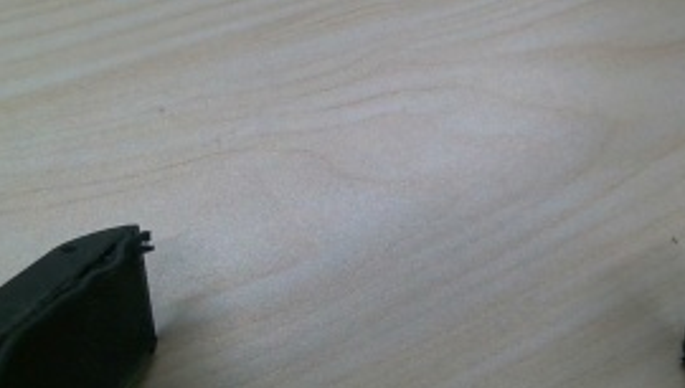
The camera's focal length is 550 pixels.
[INFO] estimated depth of the spot at pixel (26, 1): 13.9cm
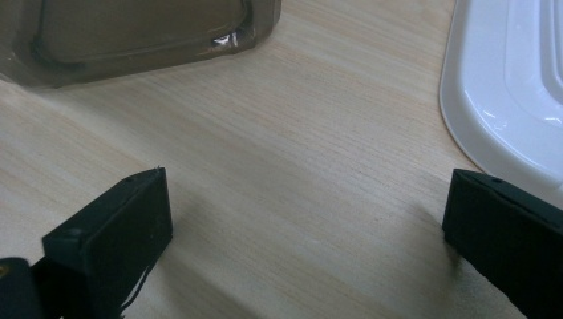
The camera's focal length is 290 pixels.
[INFO] estimated depth of the spot at pixel (351, 289): 8.9cm
